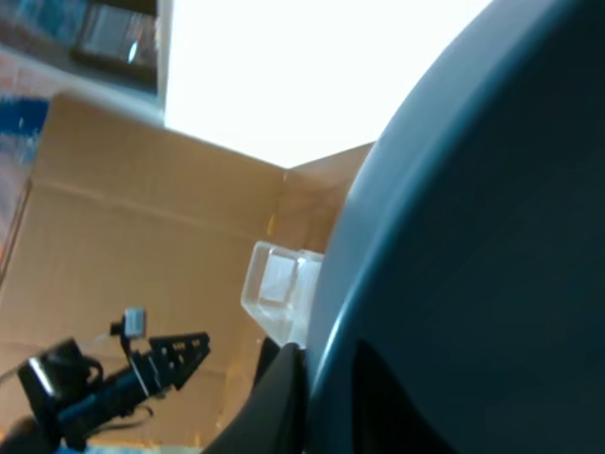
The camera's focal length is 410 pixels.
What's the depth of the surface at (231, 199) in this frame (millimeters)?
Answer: 1163
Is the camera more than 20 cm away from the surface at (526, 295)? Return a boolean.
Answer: False
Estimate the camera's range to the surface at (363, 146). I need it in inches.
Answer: 29.2
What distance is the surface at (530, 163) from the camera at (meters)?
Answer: 0.111
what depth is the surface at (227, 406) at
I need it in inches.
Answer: 45.8
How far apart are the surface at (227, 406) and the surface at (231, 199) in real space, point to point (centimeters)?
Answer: 58.4
